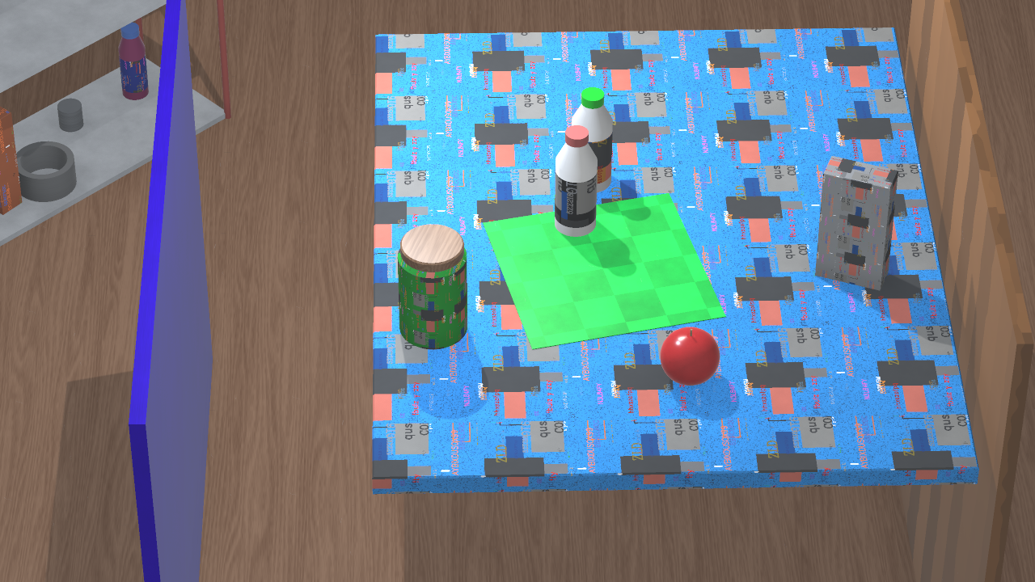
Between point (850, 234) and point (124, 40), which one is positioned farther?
point (124, 40)

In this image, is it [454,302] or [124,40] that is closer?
[454,302]

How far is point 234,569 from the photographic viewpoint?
4.750 meters

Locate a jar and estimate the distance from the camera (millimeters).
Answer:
(433,287), 4104 millimeters

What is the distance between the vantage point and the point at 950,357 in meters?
4.171

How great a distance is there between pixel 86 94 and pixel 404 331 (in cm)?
156.2

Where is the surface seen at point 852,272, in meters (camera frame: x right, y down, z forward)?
(0.429, -0.024, 4.264)

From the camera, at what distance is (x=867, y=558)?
4772 millimetres

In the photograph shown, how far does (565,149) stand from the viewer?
14.032 feet

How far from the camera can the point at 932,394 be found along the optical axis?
4119 mm

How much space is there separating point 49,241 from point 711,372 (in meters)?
1.562

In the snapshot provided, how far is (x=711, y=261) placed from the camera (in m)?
4.311

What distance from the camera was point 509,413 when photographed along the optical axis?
409.1 cm

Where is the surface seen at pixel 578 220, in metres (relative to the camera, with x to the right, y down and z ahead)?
(0.079, -0.092, 4.328)

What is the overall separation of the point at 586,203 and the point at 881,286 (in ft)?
1.297

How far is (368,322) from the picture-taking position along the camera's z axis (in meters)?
5.157

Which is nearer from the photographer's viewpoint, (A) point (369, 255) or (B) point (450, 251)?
(B) point (450, 251)

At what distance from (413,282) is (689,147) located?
0.557 m
